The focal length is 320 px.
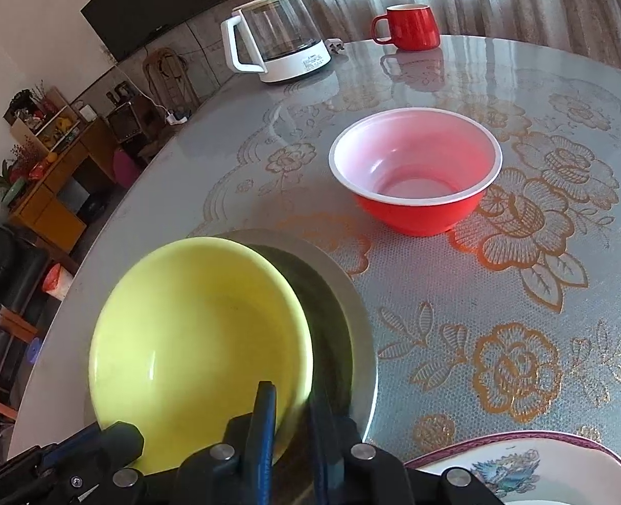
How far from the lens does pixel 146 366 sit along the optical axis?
147mm

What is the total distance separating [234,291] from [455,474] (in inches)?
4.82

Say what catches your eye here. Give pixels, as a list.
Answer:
- counter [577, 308]

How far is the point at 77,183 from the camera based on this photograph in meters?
2.349

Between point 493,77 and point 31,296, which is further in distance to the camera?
point 31,296

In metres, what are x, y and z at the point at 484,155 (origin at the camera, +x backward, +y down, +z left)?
(-0.178, -0.068, -0.114)

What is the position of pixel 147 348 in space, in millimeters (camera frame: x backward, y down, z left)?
(-149, 50, 89)

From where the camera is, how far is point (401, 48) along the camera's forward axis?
475mm

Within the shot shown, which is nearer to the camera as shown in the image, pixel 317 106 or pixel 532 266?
pixel 532 266

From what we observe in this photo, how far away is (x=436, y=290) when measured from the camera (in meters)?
0.181

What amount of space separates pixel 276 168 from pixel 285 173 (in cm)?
1.8

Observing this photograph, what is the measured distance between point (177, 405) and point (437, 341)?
148 millimetres

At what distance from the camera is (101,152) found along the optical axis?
2.219m

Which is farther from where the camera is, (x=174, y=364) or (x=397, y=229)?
(x=397, y=229)

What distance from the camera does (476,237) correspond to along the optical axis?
195mm

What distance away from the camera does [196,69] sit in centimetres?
178.2

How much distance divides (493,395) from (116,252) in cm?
39.8

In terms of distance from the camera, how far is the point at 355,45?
1.833 feet
